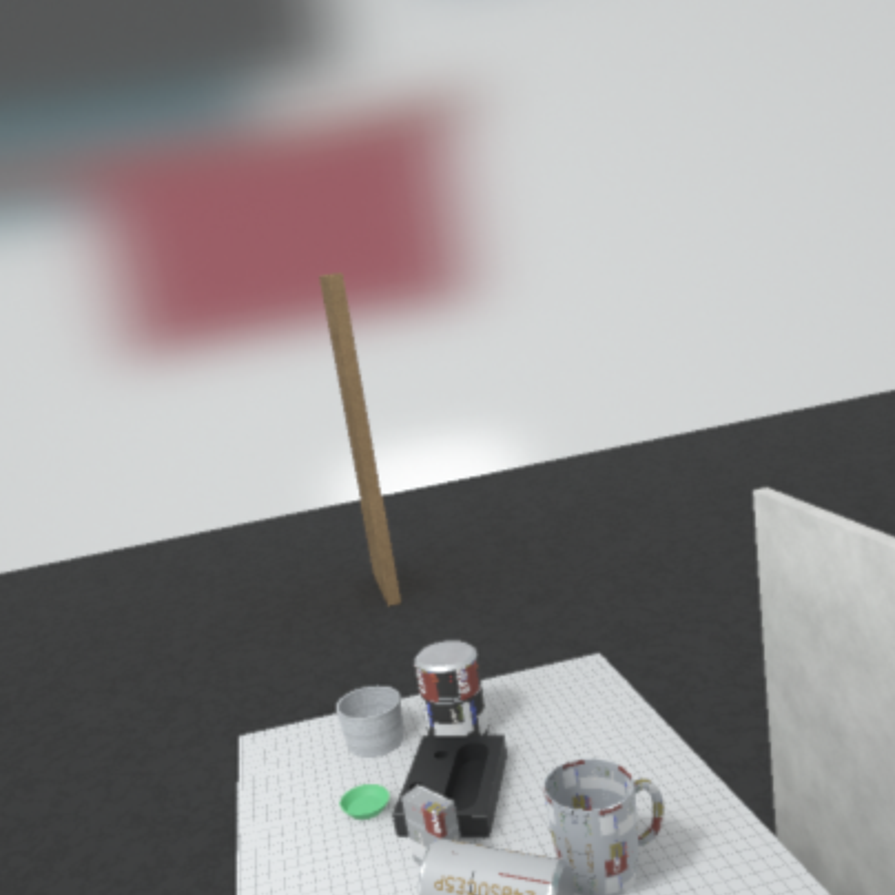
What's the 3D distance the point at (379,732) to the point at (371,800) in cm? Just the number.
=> 9.5
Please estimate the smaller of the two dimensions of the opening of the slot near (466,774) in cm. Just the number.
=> 3.6
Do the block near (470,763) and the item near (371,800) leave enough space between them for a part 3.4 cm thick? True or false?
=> False
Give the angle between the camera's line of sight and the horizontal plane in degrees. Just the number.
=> 12
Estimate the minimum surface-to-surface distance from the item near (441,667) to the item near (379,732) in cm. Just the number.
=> 2.7
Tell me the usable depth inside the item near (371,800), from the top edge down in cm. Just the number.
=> 1.0
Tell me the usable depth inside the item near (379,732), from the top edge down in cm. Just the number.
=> 5.0
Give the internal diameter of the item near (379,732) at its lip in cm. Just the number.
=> 7.4
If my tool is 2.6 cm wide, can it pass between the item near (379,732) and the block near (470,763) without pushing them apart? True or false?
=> True
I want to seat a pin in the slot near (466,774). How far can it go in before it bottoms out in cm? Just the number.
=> 2.2
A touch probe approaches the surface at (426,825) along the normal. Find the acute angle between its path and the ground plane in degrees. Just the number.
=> 1
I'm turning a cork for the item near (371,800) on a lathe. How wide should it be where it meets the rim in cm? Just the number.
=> 5.1
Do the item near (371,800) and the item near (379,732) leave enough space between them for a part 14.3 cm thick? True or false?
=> False
